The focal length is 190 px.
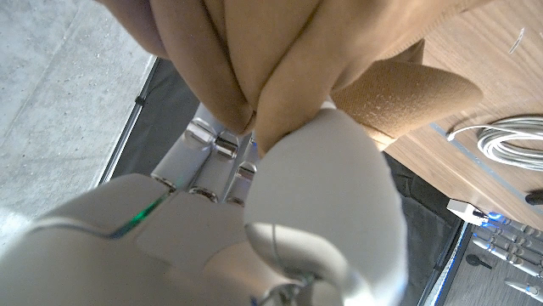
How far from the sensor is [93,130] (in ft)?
1.75

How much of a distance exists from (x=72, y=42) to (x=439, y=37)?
2.084 ft

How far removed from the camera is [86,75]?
41.9 cm

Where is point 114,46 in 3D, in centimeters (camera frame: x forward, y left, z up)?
(45.3, 37.0, 24.7)

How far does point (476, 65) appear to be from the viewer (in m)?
0.29

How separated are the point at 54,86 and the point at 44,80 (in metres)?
0.02

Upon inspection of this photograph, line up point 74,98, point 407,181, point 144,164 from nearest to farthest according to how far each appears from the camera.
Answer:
point 74,98 < point 144,164 < point 407,181

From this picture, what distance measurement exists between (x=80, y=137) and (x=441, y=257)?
1670 millimetres

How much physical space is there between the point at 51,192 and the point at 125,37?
17.18 inches

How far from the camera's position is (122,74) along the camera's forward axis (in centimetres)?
52.8

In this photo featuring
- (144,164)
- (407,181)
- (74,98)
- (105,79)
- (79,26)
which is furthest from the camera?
(407,181)

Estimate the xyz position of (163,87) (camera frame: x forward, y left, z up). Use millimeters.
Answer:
(690, 383, 235)

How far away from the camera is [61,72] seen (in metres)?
0.36

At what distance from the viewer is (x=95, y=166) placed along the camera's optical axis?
64.1 cm

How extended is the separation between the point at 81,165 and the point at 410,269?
5.041 feet

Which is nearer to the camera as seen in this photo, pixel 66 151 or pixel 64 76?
pixel 64 76

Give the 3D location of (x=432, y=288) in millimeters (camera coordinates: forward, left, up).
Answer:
(1074, -938, -690)

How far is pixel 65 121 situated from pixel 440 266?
168.8 cm

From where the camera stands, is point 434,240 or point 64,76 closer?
point 64,76

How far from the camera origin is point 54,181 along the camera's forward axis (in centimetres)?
50.2

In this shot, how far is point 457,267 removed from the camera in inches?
79.18

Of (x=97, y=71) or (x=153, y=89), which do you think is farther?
(x=153, y=89)

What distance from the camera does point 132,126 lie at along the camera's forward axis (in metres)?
0.70
